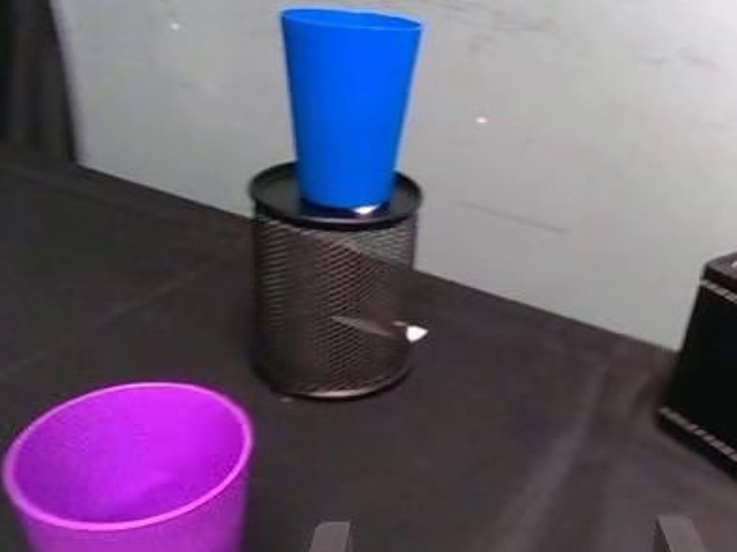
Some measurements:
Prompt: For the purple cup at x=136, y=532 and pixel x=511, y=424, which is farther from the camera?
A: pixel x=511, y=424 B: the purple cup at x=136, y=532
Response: A

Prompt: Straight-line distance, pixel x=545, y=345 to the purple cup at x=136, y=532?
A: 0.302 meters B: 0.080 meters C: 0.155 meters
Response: A

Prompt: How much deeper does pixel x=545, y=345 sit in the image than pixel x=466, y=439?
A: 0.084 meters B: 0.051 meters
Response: A

